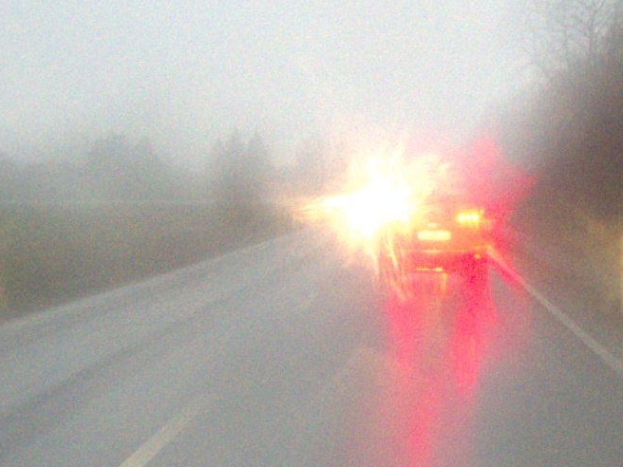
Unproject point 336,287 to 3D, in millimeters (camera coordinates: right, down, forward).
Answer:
(402, 796, 23829)

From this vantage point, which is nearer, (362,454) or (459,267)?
(362,454)

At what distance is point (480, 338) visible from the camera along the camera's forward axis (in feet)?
77.6

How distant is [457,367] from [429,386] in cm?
52

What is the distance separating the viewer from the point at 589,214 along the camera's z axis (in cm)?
2027

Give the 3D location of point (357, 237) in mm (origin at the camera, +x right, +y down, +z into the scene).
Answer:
(715, 62, 23793)

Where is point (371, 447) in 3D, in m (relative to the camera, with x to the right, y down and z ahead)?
(0.36, 1.22, 9.19)

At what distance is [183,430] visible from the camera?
1004cm

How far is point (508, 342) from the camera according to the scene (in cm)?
2369

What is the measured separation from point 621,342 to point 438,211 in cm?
708

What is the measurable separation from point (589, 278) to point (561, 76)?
131ft

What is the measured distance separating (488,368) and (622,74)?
29.6m

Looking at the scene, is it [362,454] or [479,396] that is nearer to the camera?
[362,454]

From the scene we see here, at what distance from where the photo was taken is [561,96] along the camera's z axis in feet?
195

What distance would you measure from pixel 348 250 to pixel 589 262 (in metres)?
4.79

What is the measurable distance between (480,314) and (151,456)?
49.7ft

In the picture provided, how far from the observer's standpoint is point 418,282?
23.7m

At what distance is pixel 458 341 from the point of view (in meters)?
23.7

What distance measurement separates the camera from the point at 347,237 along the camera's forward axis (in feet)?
78.2

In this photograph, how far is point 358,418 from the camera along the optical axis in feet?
35.2
